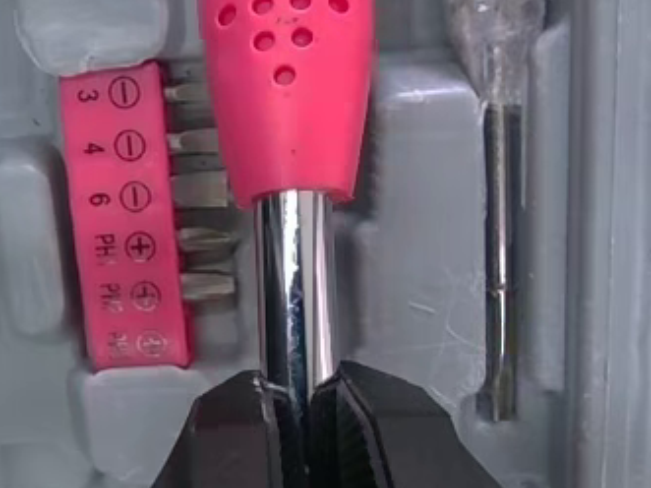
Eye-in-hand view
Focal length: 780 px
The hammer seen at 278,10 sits 94 mm from the camera.
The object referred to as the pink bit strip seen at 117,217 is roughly 46 mm long.
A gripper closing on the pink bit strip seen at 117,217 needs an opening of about 16 mm.
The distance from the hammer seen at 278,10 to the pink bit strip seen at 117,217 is 41 mm.
